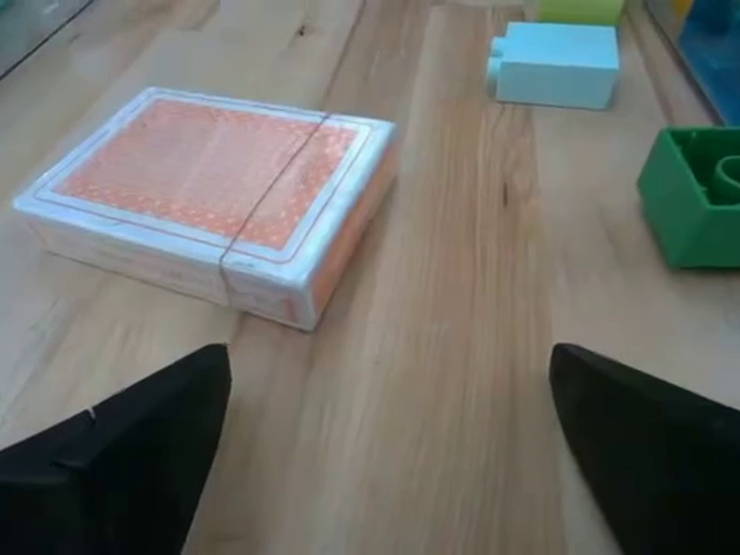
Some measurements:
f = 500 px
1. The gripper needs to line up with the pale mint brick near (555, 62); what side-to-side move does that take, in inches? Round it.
right by 2in
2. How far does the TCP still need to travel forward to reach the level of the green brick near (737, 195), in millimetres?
14mm
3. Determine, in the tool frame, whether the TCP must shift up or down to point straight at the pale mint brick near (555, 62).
up
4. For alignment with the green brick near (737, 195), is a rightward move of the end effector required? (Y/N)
Y
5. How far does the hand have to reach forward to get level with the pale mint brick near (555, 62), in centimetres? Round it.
7cm
